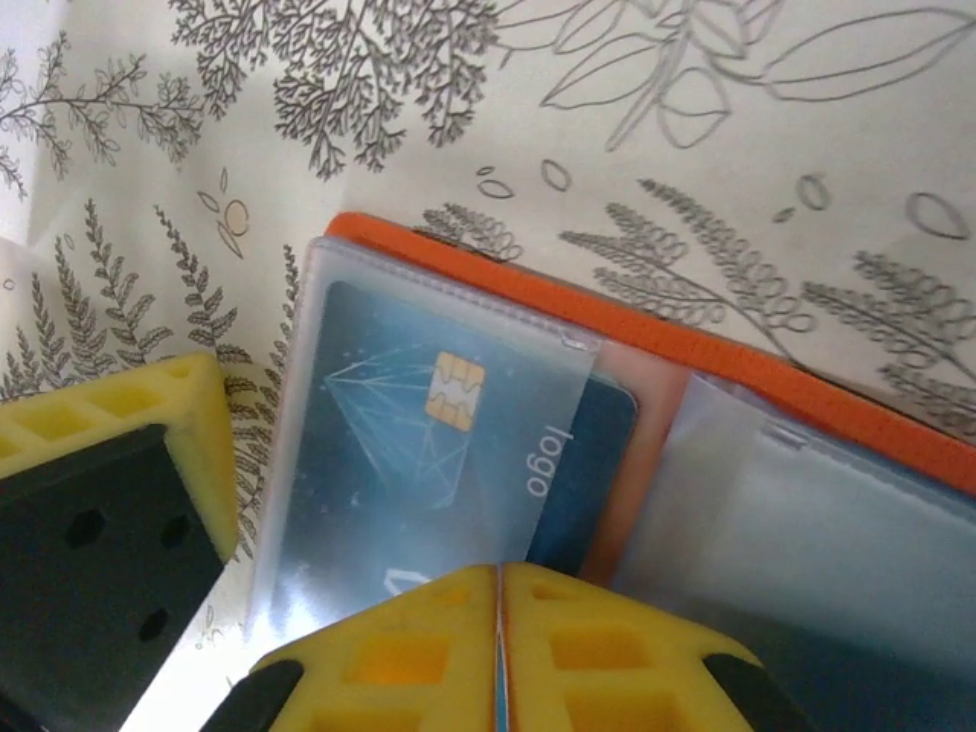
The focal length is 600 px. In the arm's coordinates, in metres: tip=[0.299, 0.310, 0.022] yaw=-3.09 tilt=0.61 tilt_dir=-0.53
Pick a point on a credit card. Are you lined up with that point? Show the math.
Credit card: pixel (412, 443)
Going straight down, the gripper lands at: (517, 576)
Error right in the image: about -0.019 m
Error up in the image: about 0.021 m
Image right, in the arm's axes = (cos(yaw), sin(yaw)) = (cos(-3.09), sin(-3.09)) = (-0.999, -0.052)
Image up, in the arm's axes = (-sin(yaw), cos(yaw)) = (0.052, -0.999)
Move = error right * image right + error up * image up = -0.019 * (-0.999, -0.052) + 0.021 * (0.052, -0.999) = (0.020, -0.020) m
Goal = tip + move = (0.299, 0.310) + (0.020, -0.020) = (0.319, 0.290) m
Length of the move = sqrt(0.020^2 + (-0.020)^2) = 0.028 m
Lined up (within 0.02 m)? 0.028 >= 0.02, so no
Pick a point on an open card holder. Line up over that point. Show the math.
Open card holder: pixel (641, 339)
Going straight down, the gripper lands at: (517, 576)
Error right in the image: about 0.020 m
Error up in the image: about 0.040 m
Image right, in the arm's axes = (cos(yaw), sin(yaw)) = (cos(-3.09), sin(-3.09)) = (-0.999, -0.052)
Image up, in the arm's axes = (-sin(yaw), cos(yaw)) = (0.052, -0.999)
Move = error right * image right + error up * image up = 0.020 * (-0.999, -0.052) + 0.040 * (0.052, -0.999) = (-0.018, -0.041) m
Goal = tip + move = (0.299, 0.310) + (-0.018, -0.041) = (0.281, 0.269) m
Length of the move = sqrt((-0.018)^2 + (-0.041)^2) = 0.045 m
Lined up before moving (within 0.02 m)? 0.045 >= 0.02, so no
